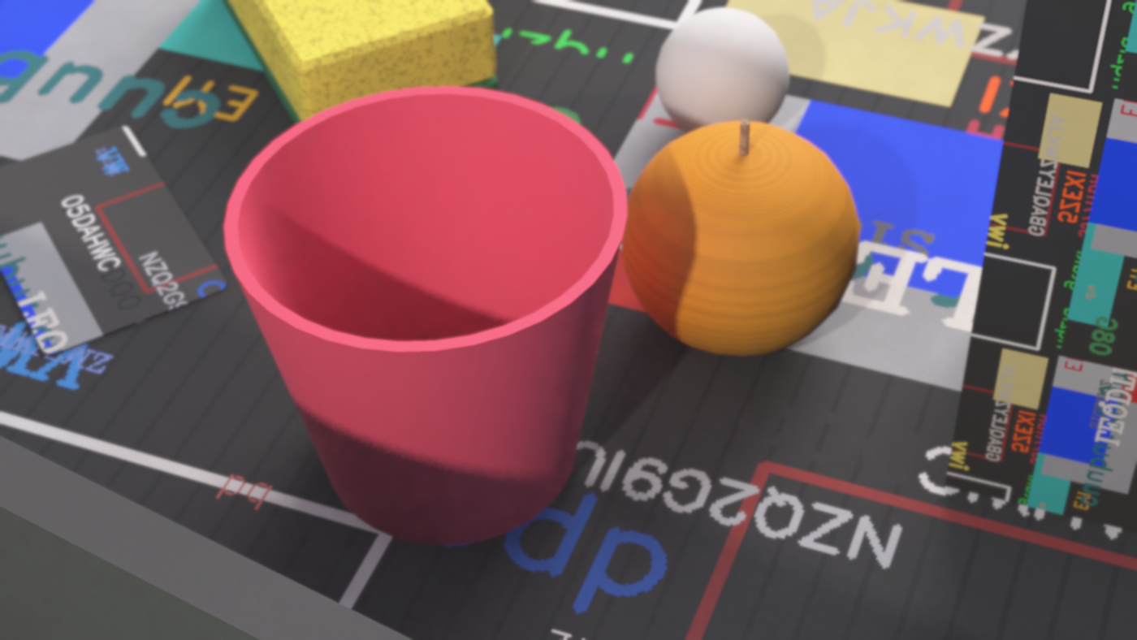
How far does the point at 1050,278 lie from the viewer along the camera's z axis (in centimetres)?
41.7

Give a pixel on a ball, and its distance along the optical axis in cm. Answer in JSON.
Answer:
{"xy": [722, 70], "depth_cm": 54.6}

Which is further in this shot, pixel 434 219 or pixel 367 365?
pixel 434 219

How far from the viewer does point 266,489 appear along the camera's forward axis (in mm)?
481

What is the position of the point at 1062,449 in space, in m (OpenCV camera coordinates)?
(0.118, 0.031, 0.451)

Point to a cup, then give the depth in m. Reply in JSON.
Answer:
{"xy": [432, 264], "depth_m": 0.490}

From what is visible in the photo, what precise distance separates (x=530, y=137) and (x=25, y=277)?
168 mm

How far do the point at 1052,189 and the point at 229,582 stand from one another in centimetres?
19.6

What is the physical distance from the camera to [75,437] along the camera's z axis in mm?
495

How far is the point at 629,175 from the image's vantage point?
565 mm

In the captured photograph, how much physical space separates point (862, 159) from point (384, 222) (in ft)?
0.53

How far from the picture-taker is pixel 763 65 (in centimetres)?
54.9

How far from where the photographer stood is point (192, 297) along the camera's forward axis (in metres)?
0.53

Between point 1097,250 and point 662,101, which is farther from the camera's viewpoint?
point 662,101

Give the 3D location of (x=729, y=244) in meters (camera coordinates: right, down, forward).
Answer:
(0.040, -0.019, 0.470)

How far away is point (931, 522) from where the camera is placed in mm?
467

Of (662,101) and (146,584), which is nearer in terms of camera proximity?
(146,584)

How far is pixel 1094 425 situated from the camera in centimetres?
44.2

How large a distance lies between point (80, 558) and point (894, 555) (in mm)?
216
